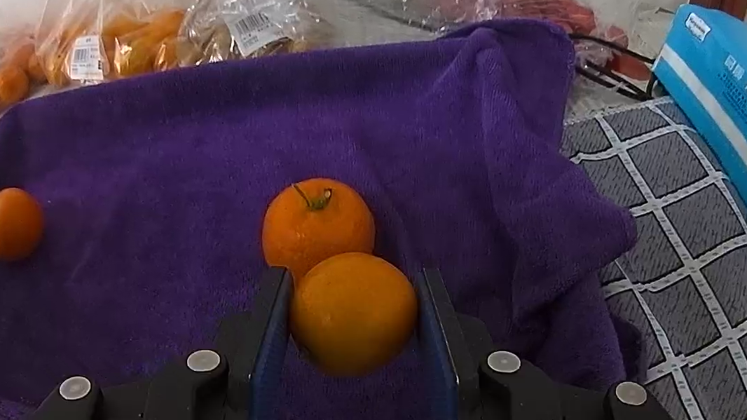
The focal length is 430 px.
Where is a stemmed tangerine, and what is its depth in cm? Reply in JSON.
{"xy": [318, 227], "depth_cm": 14.6}
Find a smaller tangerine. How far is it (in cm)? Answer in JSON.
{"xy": [12, 224], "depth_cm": 16.9}
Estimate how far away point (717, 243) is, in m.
0.141
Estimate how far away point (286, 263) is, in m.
0.147
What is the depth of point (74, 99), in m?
0.239
